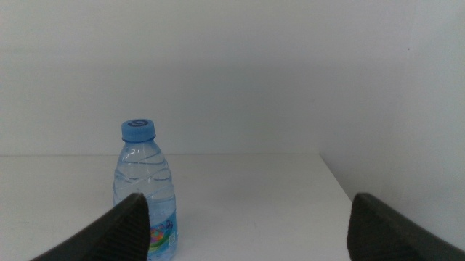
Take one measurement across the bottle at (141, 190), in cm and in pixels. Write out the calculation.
Physical span ≈ 5.9 cm
Edge pixels: (113, 192), (173, 188)
Span in the image = sqrt((173 - 113)^2 + (192 - 188)^2) = 60 px
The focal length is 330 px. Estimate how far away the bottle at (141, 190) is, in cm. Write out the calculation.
Distance from the camera = focal length * physical span / span in the image = 330 * 5.9 / 60 = 32.5 cm
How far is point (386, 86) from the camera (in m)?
0.61
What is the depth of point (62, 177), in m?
0.56
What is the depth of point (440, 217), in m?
0.50
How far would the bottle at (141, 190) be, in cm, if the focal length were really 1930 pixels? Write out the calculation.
Distance from the camera = focal length * physical span / span in the image = 1930 * 5.9 / 60 = 189.8 cm
